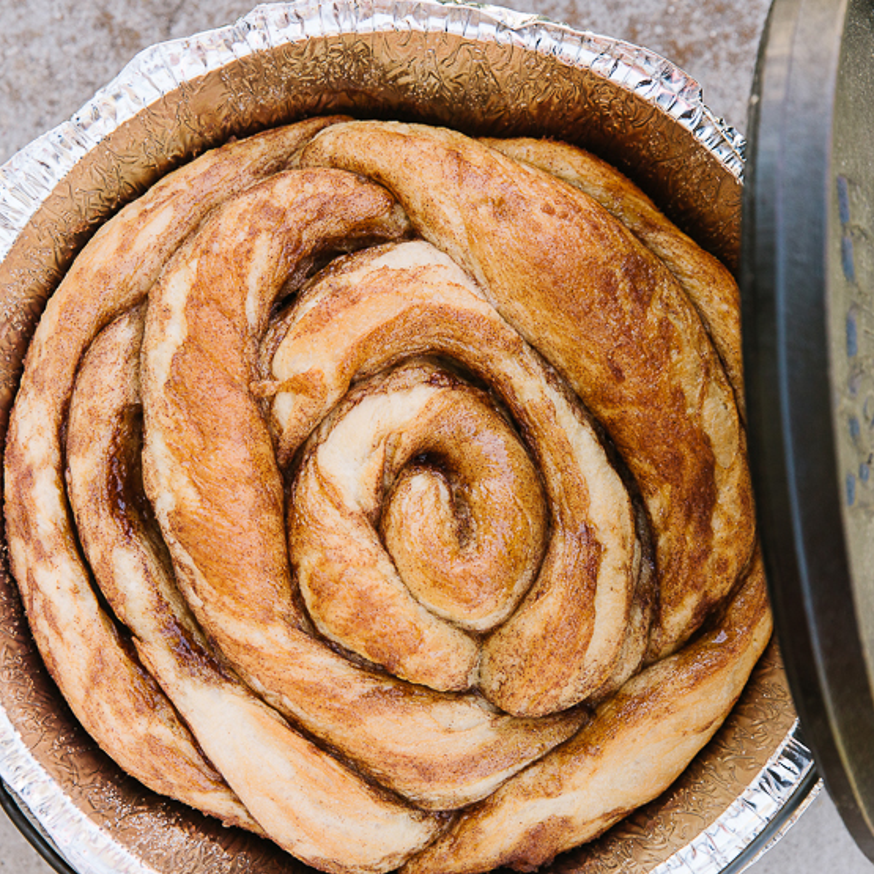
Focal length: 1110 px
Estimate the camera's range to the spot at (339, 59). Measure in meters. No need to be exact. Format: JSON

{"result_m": 0.45}

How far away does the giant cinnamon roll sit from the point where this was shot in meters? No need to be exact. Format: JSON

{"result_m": 0.41}

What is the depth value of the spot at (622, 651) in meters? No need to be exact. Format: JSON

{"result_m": 0.43}

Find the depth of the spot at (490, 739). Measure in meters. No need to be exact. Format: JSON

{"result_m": 0.43}

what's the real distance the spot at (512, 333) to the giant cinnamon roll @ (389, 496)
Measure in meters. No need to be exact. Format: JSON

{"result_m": 0.08}

